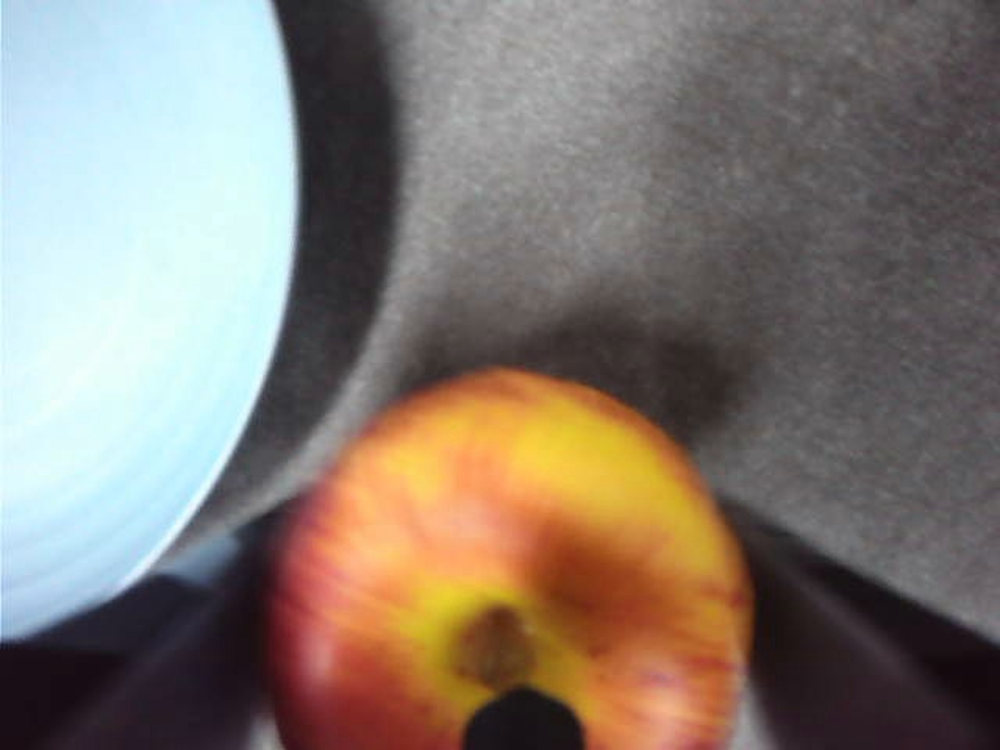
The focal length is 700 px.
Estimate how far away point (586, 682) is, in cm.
8.1
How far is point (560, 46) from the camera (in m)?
0.140
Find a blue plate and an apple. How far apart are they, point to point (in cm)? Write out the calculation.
Blue plate: at (150, 191), depth ≈ 14.0 cm
Apple: at (511, 535), depth ≈ 8.2 cm
Gap in the image plane ≈ 9.0 cm
Depth gap = 14.0 - 8.2 = 5.8 cm
Total distance = √(gap in the image plane² + depth gap²) = √(9.0² + 5.8²) = 10.7 cm
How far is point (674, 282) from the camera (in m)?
0.144
